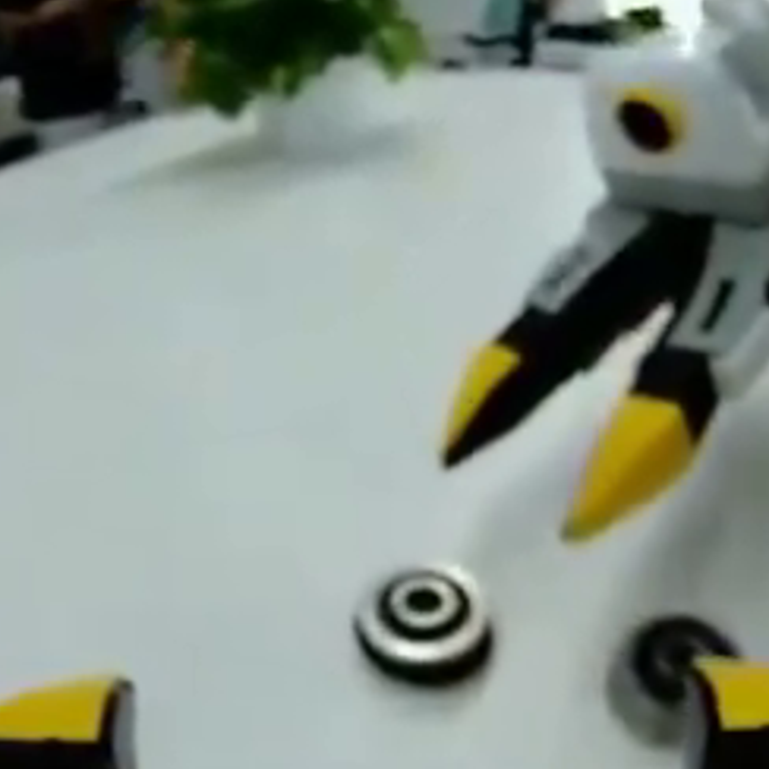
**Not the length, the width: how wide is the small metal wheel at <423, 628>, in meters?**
~0.042 meters.

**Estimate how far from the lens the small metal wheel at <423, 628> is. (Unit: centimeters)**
~19.4 centimeters.

